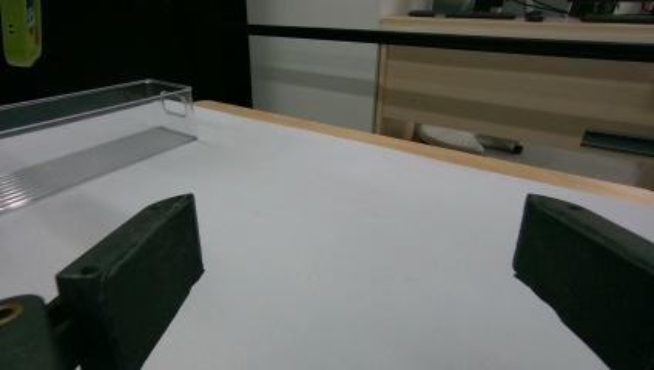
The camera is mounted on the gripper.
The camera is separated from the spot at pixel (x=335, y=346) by nineteen centimetres.
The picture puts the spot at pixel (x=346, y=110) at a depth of one hundred sixty-one centimetres.
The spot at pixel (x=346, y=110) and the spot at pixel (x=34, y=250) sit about one hundred forty-five centimetres from each other.
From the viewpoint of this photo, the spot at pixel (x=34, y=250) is twenty-seven centimetres away.
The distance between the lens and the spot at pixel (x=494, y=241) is twenty-eight centimetres.
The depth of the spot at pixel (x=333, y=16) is one hundred forty-four centimetres.
